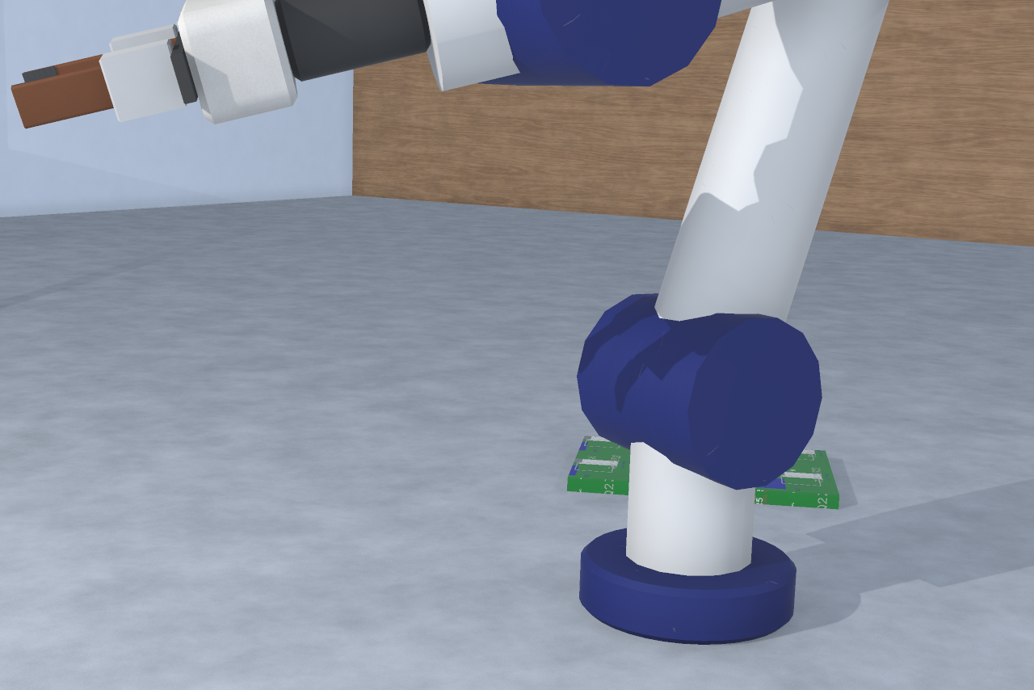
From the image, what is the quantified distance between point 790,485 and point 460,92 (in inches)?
134.53

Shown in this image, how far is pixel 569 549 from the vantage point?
102.2 centimetres

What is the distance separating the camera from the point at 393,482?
1185 mm

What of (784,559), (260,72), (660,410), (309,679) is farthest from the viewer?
(784,559)

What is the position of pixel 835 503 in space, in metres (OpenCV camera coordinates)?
(0.263, 0.131, 1.144)

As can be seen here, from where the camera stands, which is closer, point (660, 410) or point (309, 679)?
point (309, 679)

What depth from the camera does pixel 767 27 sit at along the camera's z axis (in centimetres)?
86.2

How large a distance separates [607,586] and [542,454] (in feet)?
1.431

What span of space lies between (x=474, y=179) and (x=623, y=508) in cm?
339.0

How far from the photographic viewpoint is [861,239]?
3.620 metres

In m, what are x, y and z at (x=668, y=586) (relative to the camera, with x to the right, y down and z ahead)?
(0.092, 0.147, 0.845)

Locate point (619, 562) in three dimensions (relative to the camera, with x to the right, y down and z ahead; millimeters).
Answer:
(66, 139, 886)

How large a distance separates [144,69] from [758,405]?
1.358 ft

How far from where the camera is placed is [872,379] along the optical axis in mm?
1712

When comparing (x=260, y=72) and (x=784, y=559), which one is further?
(x=784, y=559)

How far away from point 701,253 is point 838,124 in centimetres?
11.8

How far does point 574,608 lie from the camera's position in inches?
35.46

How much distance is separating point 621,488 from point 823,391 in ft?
1.768

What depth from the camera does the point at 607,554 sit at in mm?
901

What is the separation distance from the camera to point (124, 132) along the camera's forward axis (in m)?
3.843

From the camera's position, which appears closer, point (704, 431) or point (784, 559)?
point (704, 431)

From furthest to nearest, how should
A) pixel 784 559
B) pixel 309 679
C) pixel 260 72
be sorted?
pixel 784 559 → pixel 309 679 → pixel 260 72

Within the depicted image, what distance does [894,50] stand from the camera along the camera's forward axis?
12.091 ft
